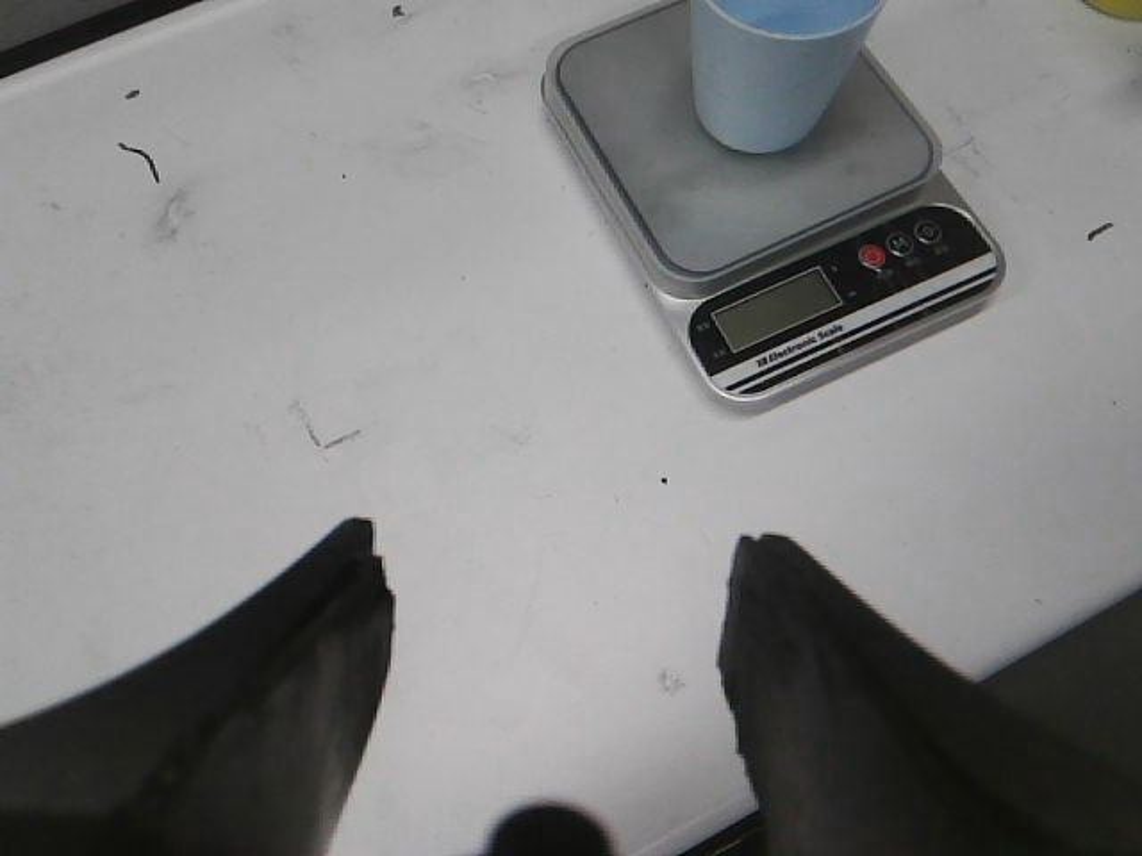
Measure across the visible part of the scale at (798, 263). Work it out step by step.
Actual size ≈ 14.4 cm
Edges: (634, 252), (905, 100)
Apparent size = √((905 − 634)² + (252 − 100)²) = 311 px
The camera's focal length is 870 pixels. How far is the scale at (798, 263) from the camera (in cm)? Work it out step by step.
Distance from the camera = focal length × actual size / apparent size = 870 × 14.4 / 311 = 40.3 cm
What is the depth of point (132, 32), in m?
0.483
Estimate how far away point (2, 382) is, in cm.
40.3
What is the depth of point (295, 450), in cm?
38.6
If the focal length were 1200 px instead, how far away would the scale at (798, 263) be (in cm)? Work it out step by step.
Distance from the camera = focal length × actual size / apparent size = 1200 × 14.4 / 311 = 55.6 cm
